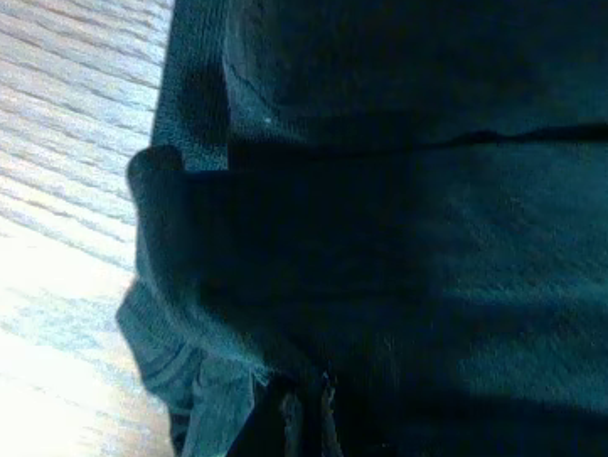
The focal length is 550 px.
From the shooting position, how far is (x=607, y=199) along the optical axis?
10.8 cm

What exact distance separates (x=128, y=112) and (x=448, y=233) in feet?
0.237

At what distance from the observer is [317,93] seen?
0.104 metres

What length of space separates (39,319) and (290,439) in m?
0.127

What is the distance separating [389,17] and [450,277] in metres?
0.055

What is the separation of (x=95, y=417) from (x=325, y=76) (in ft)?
0.530

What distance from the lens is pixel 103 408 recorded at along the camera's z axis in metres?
0.197

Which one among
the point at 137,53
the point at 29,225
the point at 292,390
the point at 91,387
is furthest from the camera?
the point at 91,387

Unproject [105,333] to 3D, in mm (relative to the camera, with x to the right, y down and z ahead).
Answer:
(-60, 32, 168)

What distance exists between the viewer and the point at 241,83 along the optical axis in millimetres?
104

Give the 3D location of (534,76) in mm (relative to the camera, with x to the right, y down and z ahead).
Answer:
(43, -28, 100)

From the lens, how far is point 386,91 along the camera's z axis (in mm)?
104

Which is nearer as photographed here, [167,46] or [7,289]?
[167,46]

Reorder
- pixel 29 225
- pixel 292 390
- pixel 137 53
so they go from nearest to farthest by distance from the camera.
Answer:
pixel 292 390
pixel 137 53
pixel 29 225

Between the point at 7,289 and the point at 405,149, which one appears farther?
the point at 7,289

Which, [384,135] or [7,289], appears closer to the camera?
[384,135]

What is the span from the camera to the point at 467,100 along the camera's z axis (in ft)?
0.342

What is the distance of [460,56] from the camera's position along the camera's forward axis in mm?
99

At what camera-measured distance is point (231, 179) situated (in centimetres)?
11.2

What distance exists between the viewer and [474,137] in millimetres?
110

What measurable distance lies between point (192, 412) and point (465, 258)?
9.8 cm

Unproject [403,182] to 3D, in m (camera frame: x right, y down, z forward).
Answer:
(0.020, -0.009, 0.112)

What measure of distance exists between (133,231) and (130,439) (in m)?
0.107
